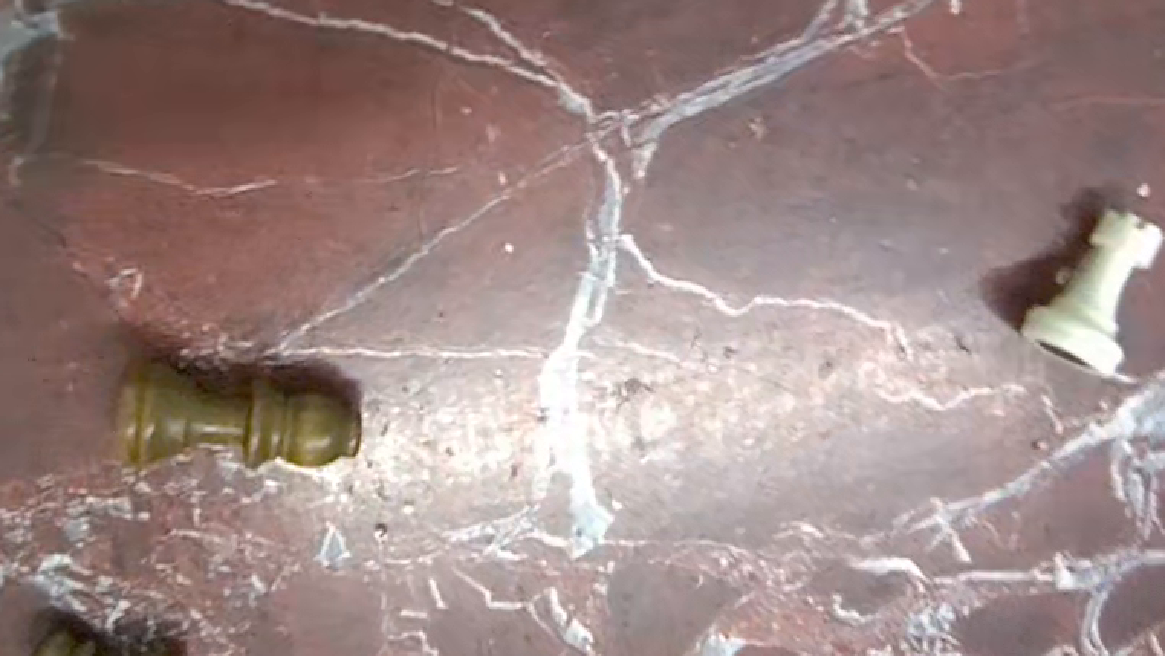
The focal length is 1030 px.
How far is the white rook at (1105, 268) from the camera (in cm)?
19.1
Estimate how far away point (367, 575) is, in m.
0.205
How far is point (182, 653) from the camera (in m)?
0.205
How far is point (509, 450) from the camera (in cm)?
20.2
